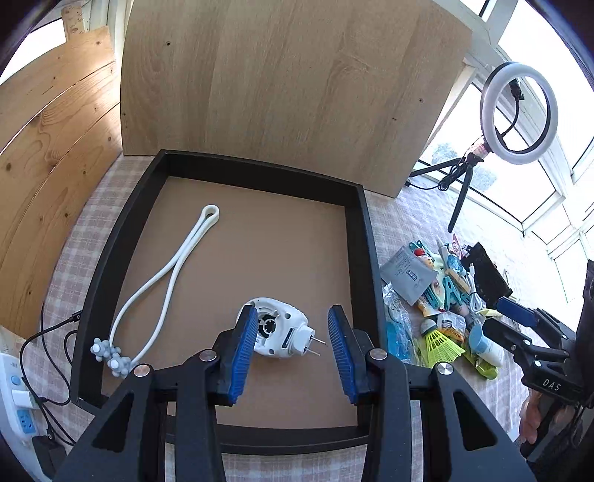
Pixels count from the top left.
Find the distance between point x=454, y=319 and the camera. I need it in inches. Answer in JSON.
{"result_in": 11}
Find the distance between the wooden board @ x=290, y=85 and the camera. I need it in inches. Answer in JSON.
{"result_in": 11}
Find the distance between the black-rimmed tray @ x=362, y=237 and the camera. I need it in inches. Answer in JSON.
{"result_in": 12}
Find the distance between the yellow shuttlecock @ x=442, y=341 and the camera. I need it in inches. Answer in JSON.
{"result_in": 10}
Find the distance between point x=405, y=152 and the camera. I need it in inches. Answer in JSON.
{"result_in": 14}
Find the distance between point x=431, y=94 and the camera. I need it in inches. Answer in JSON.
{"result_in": 10}
